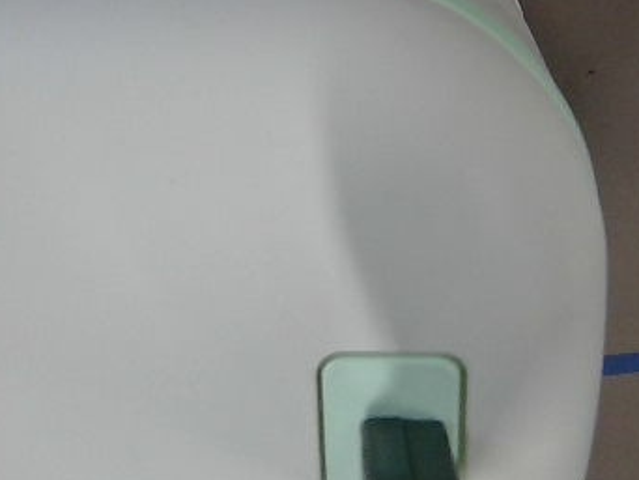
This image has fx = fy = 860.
> Can you measure the button at <391, 387> to the surface at <430, 441>?
12 millimeters
> Which object has the greater depth, the button at <391, 387> or the surface at <604, 159>?
[A] the surface at <604, 159>
[B] the button at <391, 387>
A
> Please report the distance between the lens and the surface at <245, 441>.
[A] 78 millimeters
[B] 159 millimeters
B
> Can you tell how far the surface at <105, 189> is from the camera?
[A] 140 millimeters
[B] 233 millimeters
[C] 390 millimeters
A
> How much distance lies between the surface at <105, 189> and the surface at <473, 191>, point to point?
[A] 98 millimeters
[B] 59 millimeters
[C] 162 millimeters
B
> quick q: the surface at <146, 66> under 300 millimeters from the cam?
[A] No
[B] Yes
B
> Does the surface at <430, 441> sit beyond the 100 millimeters mark from the camera?
[A] No
[B] Yes
B
